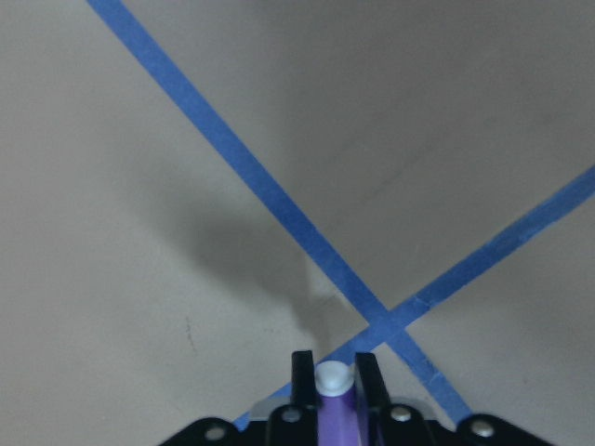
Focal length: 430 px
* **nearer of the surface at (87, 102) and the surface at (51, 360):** the surface at (87, 102)
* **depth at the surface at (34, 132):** 176 millimeters
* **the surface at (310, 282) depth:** 184 millimeters
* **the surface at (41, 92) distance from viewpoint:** 172 millimeters
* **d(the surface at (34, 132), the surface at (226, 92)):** 81 millimeters
